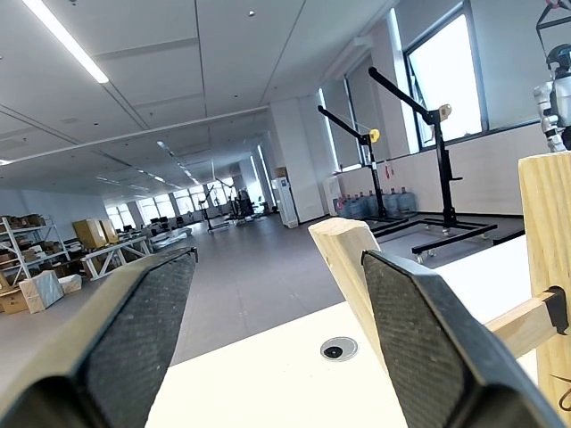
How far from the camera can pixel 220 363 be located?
45.4cm

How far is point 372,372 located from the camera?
35.2 cm

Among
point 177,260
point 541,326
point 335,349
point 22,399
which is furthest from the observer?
point 335,349

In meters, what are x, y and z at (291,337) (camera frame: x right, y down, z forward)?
(0.010, 0.183, 0.477)

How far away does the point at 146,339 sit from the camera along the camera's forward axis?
69mm

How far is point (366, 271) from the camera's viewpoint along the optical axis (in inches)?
3.84

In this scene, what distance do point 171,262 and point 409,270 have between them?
68 millimetres

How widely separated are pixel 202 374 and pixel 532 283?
1.440 ft

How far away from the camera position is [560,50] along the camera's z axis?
4.870 ft

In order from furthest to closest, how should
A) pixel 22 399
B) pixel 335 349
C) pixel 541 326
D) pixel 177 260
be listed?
1. pixel 335 349
2. pixel 541 326
3. pixel 177 260
4. pixel 22 399

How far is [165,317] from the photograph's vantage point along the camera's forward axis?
7.8 centimetres

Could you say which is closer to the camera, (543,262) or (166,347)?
(166,347)

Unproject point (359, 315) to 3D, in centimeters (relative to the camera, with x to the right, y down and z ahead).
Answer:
(3.4, 3.8, 12.5)

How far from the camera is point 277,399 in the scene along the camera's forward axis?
34.8 centimetres

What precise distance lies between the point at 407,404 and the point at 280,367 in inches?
14.63

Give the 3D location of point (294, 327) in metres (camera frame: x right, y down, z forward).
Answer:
(0.017, 0.175, 0.504)

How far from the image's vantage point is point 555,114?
1.573m

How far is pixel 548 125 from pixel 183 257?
7.536 feet

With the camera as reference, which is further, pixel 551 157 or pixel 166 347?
pixel 551 157

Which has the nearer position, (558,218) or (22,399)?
(22,399)

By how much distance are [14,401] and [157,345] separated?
0.109 feet

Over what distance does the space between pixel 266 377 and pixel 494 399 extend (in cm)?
39.9

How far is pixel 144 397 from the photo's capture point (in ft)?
0.219
